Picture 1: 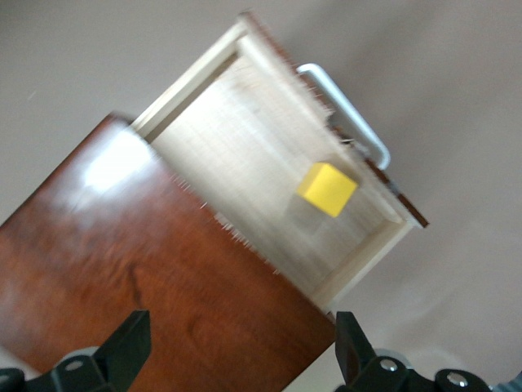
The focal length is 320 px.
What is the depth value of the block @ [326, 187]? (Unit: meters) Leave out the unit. 0.386
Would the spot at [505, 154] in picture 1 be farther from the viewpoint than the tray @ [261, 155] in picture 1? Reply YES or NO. YES.
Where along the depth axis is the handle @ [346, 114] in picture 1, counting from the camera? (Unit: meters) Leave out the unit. 0.397
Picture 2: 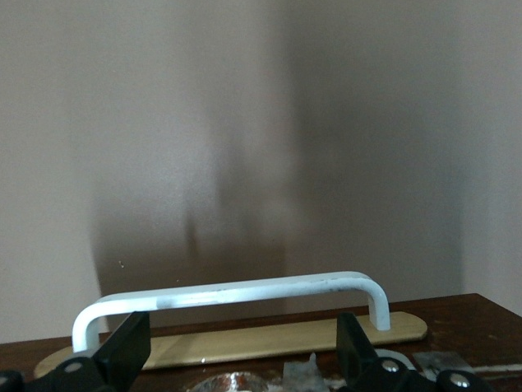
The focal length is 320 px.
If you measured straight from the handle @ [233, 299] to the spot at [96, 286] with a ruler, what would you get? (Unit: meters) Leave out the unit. 0.204
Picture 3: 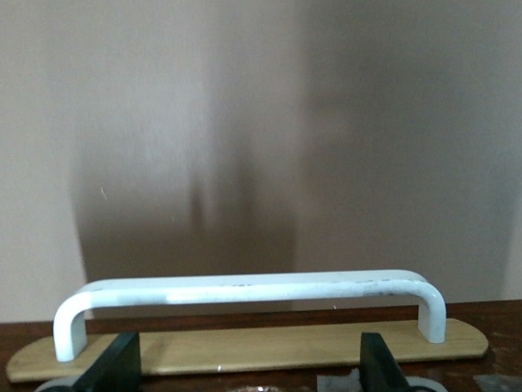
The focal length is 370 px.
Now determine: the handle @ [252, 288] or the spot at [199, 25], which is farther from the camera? spot at [199, 25]
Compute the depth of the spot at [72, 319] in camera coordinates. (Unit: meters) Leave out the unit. 0.155
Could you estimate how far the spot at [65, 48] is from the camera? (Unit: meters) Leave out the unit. 0.268
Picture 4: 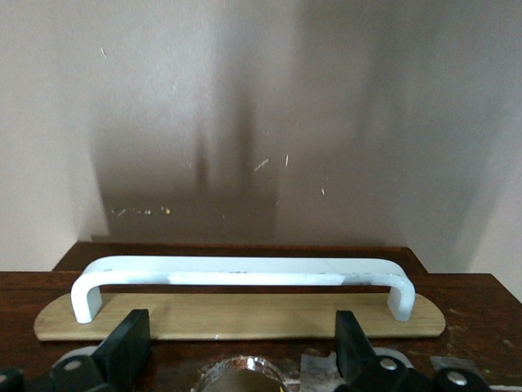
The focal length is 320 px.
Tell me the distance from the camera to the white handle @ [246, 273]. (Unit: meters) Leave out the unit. 0.154
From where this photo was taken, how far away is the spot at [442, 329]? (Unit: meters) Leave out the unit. 0.173
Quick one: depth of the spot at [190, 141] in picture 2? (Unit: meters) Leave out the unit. 0.293
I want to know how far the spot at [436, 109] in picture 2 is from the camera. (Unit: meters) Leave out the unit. 0.293
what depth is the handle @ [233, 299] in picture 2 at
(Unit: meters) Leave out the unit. 0.171
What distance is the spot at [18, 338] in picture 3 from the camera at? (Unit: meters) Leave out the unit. 0.186
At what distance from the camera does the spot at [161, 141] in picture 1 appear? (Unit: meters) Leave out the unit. 0.393
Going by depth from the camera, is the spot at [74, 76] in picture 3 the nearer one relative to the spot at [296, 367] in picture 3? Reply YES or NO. NO.
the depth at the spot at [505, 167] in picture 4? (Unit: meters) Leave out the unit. 0.296
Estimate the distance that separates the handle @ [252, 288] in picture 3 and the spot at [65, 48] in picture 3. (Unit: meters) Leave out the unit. 0.227
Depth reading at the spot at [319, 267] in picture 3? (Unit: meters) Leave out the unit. 0.312
